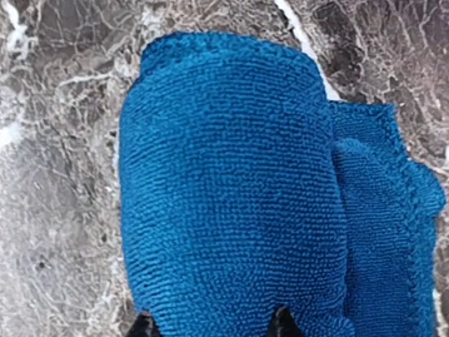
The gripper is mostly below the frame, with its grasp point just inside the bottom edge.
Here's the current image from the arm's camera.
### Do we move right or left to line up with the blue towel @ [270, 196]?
right

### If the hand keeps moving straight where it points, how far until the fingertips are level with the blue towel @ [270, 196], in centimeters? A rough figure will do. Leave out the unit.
1

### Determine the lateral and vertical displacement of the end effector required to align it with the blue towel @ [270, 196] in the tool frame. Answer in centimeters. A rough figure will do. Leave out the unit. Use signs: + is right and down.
1, -3

